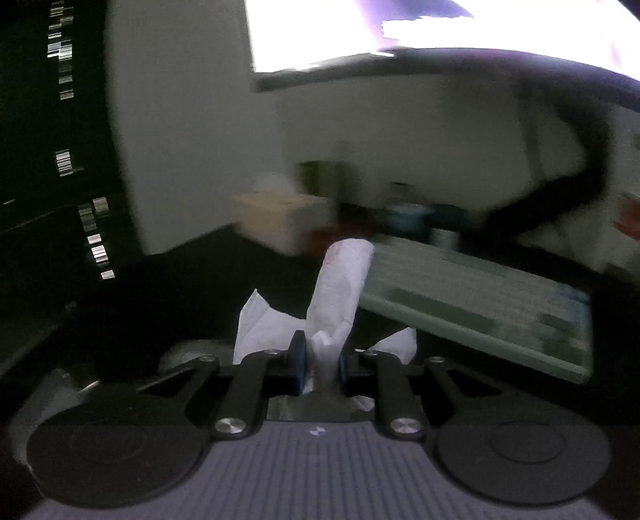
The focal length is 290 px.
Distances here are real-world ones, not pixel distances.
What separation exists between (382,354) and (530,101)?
1.684 ft

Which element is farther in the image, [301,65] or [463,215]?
[463,215]

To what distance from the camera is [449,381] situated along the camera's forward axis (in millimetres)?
71

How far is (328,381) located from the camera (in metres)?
0.109

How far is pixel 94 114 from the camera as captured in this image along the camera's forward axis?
836 millimetres

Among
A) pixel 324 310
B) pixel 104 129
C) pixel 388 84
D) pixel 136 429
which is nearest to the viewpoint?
pixel 136 429

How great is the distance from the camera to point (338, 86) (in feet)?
1.900

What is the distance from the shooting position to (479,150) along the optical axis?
45.1cm

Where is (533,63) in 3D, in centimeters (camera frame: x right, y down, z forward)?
(18.4, -17.1, 15.9)

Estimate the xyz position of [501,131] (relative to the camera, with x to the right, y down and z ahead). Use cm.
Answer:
(31.8, -22.9, 40.8)

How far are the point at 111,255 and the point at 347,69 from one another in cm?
123.4

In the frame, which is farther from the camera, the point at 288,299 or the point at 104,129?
the point at 104,129

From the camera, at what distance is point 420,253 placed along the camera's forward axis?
380 mm

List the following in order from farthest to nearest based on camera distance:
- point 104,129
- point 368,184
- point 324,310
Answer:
point 104,129
point 368,184
point 324,310

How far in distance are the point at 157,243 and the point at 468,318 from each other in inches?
48.16

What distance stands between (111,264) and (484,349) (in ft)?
4.433

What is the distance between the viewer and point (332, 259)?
133mm

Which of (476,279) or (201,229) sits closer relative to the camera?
(476,279)

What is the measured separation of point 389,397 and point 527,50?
0.284 meters

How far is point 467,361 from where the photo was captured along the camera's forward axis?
25.1cm

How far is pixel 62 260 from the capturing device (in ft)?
2.954

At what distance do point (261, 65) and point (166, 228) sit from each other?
921mm

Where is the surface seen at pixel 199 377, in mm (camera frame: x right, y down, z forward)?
(-32, 31, 73)
